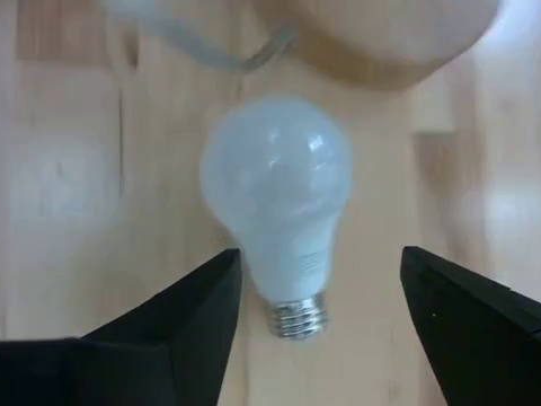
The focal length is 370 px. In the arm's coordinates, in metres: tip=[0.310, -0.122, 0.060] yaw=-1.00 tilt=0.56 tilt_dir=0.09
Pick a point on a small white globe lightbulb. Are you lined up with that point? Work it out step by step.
Small white globe lightbulb: pixel (277, 196)
Spot straight below the gripper: (295, 262)
Gap right in the picture ≈ -0.009 m
Gap up in the picture ≈ 0.025 m
Picture right, in the arm's axes = (cos(yaw), sin(yaw)) = (cos(-1.00), sin(-1.00)) = (0.540, -0.841)
Picture up, in the arm's axes = (-sin(yaw), cos(yaw)) = (0.841, 0.540)
Move = gap right · picture right + gap up · picture up = -0.009 · (0.540, -0.841) + 0.025 · (0.841, 0.540) = (0.016, 0.021) m
Target = tip + move = (0.310, -0.122) + (0.016, 0.021) = (0.326, -0.101) m
Distance to move = √(0.016² + 0.021²) = 0.026 m
Lined up (within 0.02 m)? 0.026 ≥ 0.02, so no
